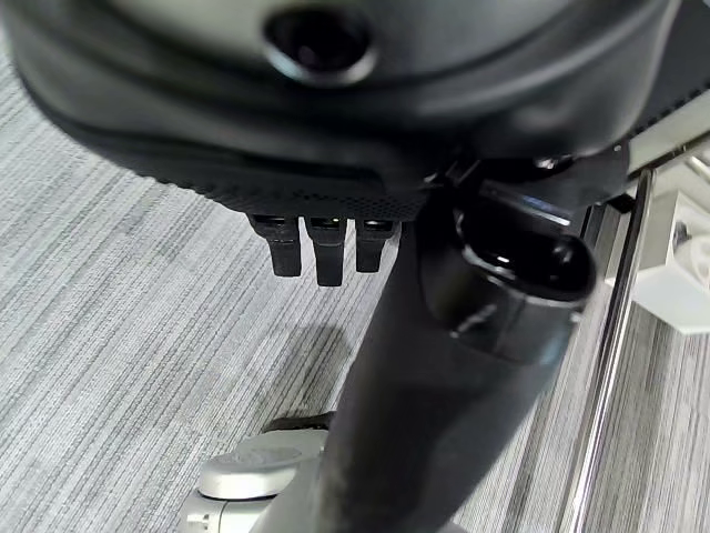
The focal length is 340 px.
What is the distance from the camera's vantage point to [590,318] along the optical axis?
0.76 m

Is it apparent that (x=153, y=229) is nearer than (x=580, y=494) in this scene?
No

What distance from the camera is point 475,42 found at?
0.04 metres

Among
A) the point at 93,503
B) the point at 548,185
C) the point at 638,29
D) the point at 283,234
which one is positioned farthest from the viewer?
the point at 93,503

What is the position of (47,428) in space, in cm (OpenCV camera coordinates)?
(-44.8, 20.5, 45.9)

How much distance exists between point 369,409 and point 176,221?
0.60m

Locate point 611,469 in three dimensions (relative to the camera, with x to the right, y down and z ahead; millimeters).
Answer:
(499, 392, 693)

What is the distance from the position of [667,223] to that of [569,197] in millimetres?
849

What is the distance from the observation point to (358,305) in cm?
62.4

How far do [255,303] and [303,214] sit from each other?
1.719ft

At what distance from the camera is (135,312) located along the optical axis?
0.52 meters

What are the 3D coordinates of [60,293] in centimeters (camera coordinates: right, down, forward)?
(-46.2, 2.1, 49.9)

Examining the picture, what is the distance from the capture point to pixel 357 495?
3.32 inches

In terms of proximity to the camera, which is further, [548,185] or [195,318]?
[195,318]

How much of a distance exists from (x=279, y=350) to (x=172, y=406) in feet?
0.57

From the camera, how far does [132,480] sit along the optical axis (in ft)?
1.56

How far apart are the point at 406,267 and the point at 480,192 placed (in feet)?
0.07

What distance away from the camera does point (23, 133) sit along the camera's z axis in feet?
1.73

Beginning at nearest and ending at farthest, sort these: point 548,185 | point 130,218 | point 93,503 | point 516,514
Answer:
point 548,185 → point 93,503 → point 130,218 → point 516,514

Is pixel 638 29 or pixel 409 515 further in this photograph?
pixel 409 515

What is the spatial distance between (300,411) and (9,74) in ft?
2.42

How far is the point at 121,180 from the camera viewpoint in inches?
21.80

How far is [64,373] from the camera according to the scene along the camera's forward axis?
48.0 centimetres
